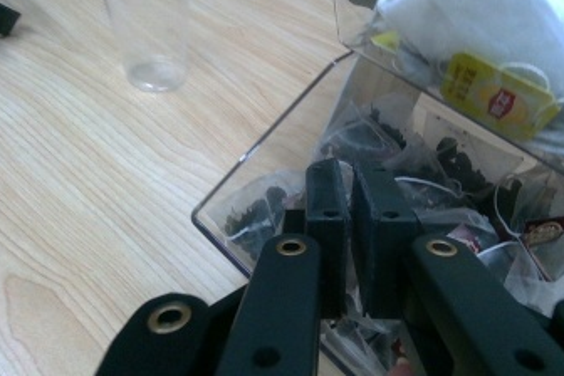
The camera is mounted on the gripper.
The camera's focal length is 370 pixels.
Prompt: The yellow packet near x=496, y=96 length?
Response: 1.3 in

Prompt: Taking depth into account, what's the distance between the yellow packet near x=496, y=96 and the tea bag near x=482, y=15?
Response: 1.0 in

